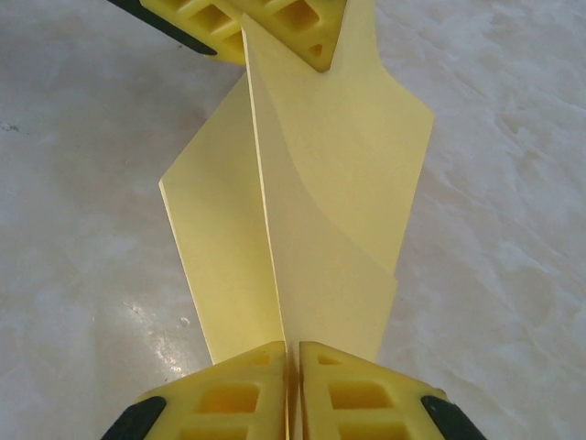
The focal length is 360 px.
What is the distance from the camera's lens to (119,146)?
14.4 centimetres

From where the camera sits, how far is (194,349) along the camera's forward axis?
0.113m

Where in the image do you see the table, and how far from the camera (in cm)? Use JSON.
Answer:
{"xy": [83, 137], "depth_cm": 14.3}

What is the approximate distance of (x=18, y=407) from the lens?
9.8 cm

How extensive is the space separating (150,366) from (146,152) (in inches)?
3.24

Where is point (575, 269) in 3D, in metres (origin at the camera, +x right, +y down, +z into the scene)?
(0.122, 0.020, 0.154)

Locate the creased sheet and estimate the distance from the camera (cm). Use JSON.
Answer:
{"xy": [320, 183], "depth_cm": 12.5}

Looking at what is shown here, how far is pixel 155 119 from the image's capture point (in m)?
0.154

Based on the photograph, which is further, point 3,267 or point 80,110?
point 80,110

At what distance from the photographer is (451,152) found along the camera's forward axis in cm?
17.5

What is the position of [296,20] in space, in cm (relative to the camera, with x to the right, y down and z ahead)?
(0.1, -5.4, 9.5)

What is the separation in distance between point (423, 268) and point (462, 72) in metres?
0.135

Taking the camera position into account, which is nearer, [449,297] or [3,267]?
[3,267]

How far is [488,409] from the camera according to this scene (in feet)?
0.391

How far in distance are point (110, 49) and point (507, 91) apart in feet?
0.710

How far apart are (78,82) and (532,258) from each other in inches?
8.33

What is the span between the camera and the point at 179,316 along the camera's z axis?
117mm

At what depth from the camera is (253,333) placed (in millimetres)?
114

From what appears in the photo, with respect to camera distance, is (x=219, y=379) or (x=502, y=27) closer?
(x=219, y=379)
